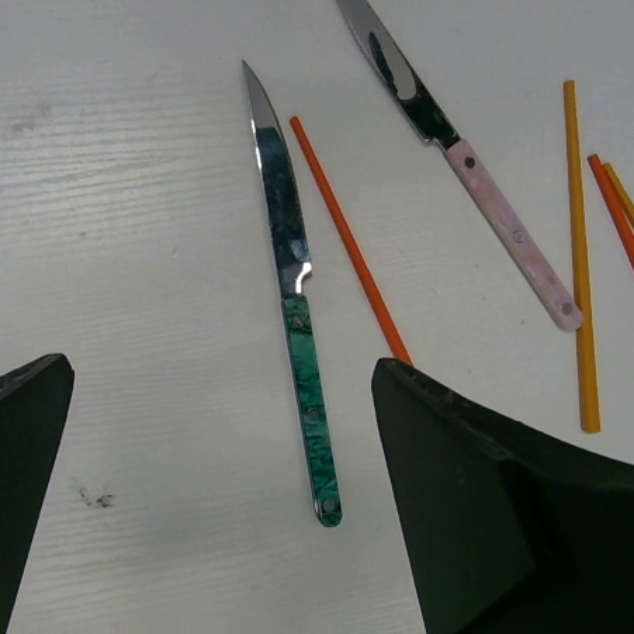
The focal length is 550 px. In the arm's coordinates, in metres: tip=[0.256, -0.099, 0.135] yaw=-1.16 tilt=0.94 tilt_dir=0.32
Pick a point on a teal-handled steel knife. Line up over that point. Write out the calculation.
Teal-handled steel knife: pixel (304, 383)
Spot straight below the gripper: (200, 353)
Offset right in the image ≈ 0.050 m
Offset up in the image ≈ -0.014 m
Image right, in the arm's axes = (cos(yaw), sin(yaw)) = (cos(-1.16), sin(-1.16)) = (0.399, -0.917)
Image up, in the arm's axes = (-sin(yaw), cos(yaw)) = (0.917, 0.399)
Move = offset right × image right + offset up × image up = 0.050 × (0.399, -0.917) + (-0.014) × (0.917, 0.399) = (0.007, -0.051) m
Goal = tip + move = (0.256, -0.099) + (0.007, -0.051) = (0.263, -0.150) m
Distance to move = √(0.007² + (-0.051)²) = 0.051 m
Lined up before the move (within 0.02 m)? 0.051 ≥ 0.02, so no
